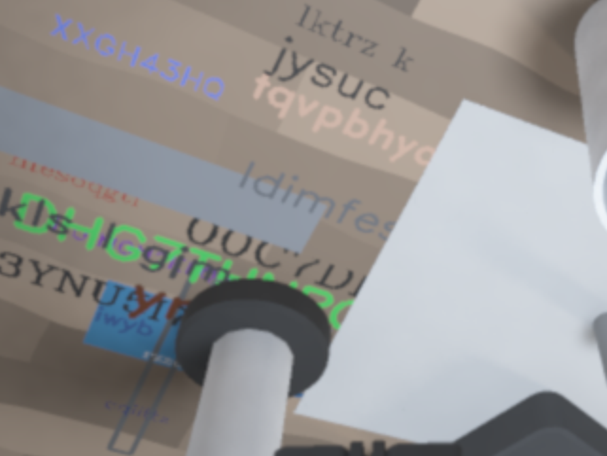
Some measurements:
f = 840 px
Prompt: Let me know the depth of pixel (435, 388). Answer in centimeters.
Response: About 55.6 centimeters

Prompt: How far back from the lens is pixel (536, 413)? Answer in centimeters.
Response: About 54.1 centimeters

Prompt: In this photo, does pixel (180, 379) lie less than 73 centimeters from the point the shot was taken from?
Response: Yes

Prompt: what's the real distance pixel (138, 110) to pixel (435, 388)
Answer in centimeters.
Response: About 26.4 centimeters

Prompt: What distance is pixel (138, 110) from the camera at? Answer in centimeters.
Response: About 43.6 centimeters

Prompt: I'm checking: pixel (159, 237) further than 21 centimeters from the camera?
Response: Yes

